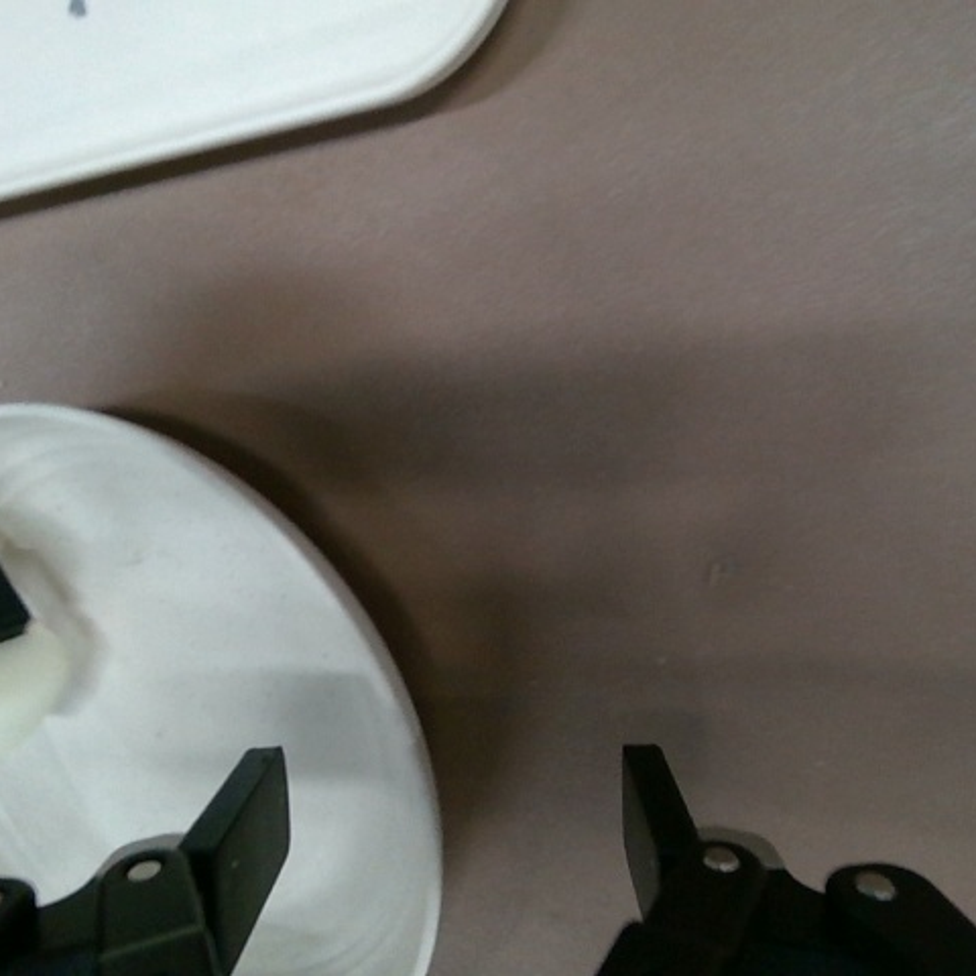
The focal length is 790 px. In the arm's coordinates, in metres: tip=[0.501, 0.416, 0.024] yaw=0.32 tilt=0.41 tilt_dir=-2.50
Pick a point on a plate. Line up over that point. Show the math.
Plate: pixel (222, 641)
Going straight down, the gripper lands at: (502, 714)
Offset right in the image ≈ -0.079 m
Offset up in the image ≈ 0.008 m
Image right, in the arm's axes = (cos(yaw), sin(yaw)) = (cos(0.32), sin(0.32)) = (0.949, 0.315)
Image up, in the arm's axes = (-sin(yaw), cos(yaw)) = (-0.315, 0.949)
Move = offset right * image right + offset up * image up = -0.079 * (0.949, 0.315) + 0.008 * (-0.315, 0.949) = (-0.077, -0.017) m
New position = tip + move = (0.501, 0.416) + (-0.077, -0.017) = (0.424, 0.399) m
Length of the move = sqrt((-0.077)^2 + (-0.017)^2) = 0.079 m
Lined up to begin with (within 0.02 m)? 0.079 >= 0.02, so no
